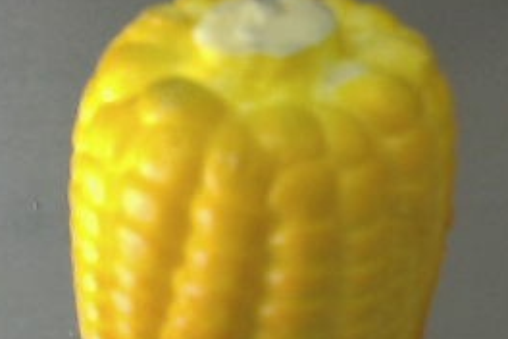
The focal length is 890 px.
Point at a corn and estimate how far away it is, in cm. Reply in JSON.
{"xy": [262, 189], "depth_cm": 9.9}
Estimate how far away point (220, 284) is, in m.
0.10
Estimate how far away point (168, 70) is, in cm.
10.8
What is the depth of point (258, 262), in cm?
10.3
